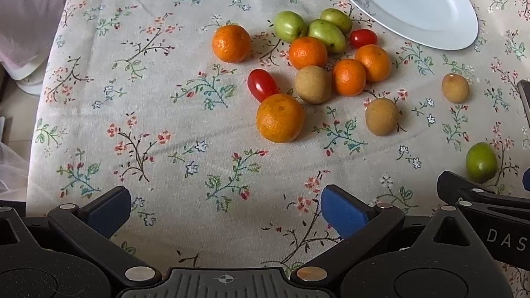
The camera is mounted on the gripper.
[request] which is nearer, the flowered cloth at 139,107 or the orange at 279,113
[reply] orange
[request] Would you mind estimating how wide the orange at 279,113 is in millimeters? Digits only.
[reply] 32
